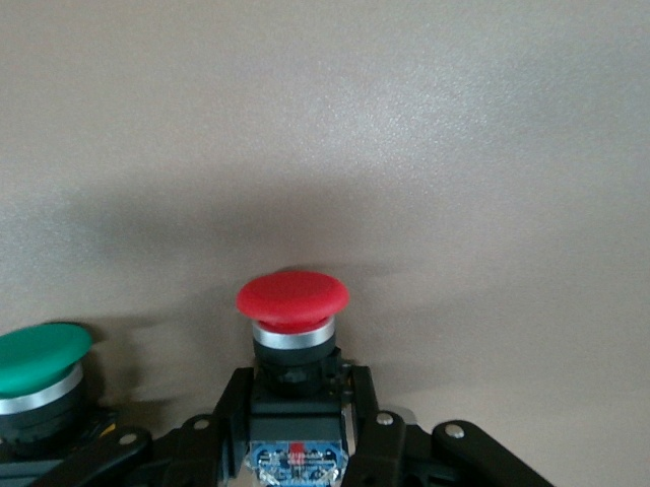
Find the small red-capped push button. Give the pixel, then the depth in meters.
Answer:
(293, 305), 0.132 meters

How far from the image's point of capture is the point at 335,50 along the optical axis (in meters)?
0.144

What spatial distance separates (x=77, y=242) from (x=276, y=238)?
0.079m

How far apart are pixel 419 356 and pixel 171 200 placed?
0.395ft

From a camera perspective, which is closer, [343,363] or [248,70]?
[248,70]

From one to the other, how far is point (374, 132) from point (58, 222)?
128 mm

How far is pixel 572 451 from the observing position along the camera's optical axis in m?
0.178

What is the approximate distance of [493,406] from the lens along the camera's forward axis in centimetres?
17.3

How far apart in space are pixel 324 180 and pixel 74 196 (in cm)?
9.7

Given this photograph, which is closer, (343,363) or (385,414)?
(385,414)

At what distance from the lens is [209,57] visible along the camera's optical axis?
14.3 centimetres

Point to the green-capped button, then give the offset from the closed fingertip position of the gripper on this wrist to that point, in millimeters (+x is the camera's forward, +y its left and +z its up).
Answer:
(40, 368), offset (-28, 89, 17)

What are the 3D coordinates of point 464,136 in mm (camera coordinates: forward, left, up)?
(151, -53, 42)

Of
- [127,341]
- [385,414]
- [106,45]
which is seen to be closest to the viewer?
[385,414]

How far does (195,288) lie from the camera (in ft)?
0.523

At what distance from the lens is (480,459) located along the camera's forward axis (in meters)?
0.096

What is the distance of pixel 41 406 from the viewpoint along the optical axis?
0.452 feet

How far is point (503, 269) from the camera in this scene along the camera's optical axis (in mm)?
161

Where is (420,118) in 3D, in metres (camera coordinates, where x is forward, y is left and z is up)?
(0.149, -0.036, 0.048)
